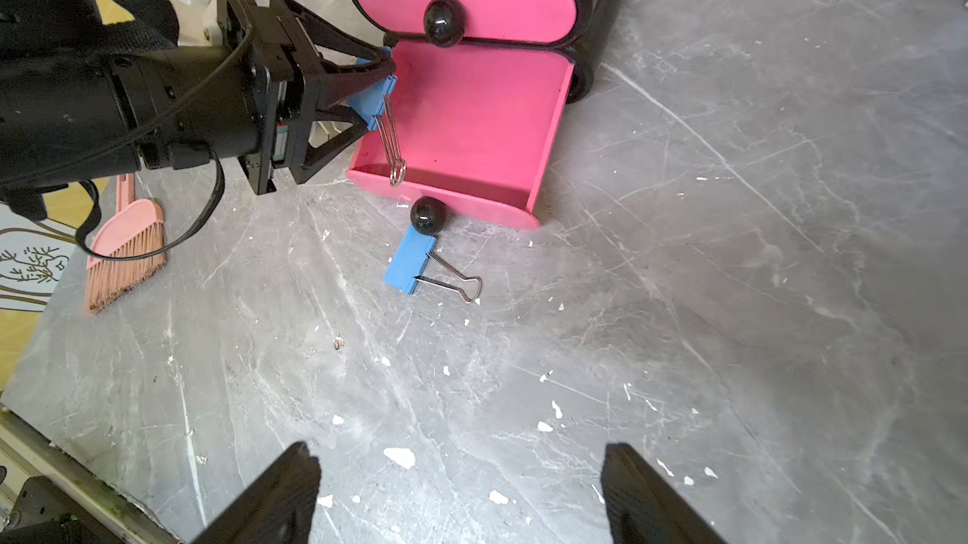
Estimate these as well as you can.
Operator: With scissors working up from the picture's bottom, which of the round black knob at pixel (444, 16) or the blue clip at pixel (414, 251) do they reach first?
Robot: The blue clip
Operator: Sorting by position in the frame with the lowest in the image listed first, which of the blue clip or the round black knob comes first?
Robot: The blue clip
